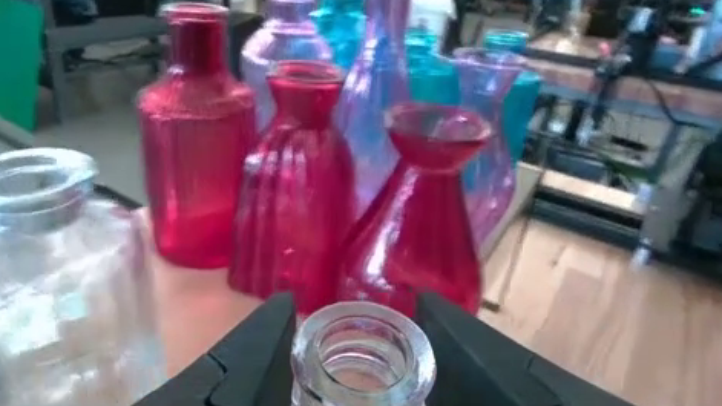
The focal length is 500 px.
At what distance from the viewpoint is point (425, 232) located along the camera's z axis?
202 millimetres

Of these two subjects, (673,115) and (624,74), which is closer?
(673,115)

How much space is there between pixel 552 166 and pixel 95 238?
102.03 inches

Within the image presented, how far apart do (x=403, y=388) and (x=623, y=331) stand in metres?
0.483

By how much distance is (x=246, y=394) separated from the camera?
61mm

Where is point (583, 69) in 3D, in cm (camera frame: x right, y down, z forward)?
(67.5, -40.6, 160.0)

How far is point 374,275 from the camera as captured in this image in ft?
0.692

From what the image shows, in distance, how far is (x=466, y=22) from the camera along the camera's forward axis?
5454mm

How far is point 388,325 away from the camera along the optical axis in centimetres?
8.8

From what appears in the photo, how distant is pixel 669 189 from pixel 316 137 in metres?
0.685

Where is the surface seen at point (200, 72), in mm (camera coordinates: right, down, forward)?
(-75, -61, 229)

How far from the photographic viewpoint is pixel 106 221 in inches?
5.81

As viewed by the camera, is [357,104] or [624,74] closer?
[357,104]

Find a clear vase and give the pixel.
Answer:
(361, 386)

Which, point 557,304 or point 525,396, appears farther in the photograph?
point 557,304

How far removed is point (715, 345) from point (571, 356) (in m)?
0.151

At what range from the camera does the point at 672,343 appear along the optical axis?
1.576ft

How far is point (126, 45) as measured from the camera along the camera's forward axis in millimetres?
3569
